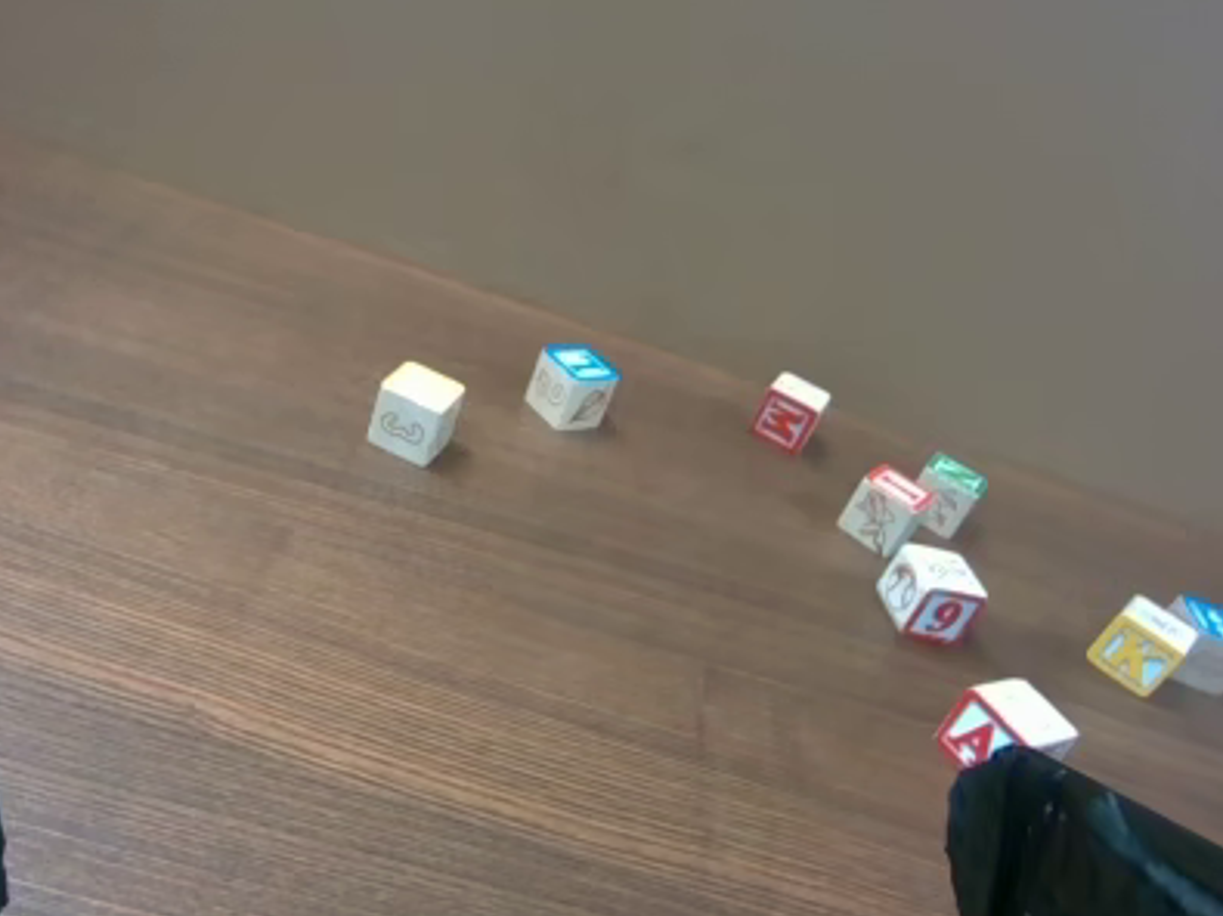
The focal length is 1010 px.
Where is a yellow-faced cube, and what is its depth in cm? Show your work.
Pixel: (1144, 645)
Edge pixels: (1118, 679), (1166, 615)
Size in pixels = sqrt((1166 - 1118)^2 + (679 - 615)^2) = 80 px
Real size ≈ 3.6 cm
Distance = focal length * real size / size in pixels = 1010 * 3.6 / 80 = 45.5 cm
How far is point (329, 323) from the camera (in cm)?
52.7
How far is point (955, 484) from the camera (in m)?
0.517
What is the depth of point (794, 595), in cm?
44.2
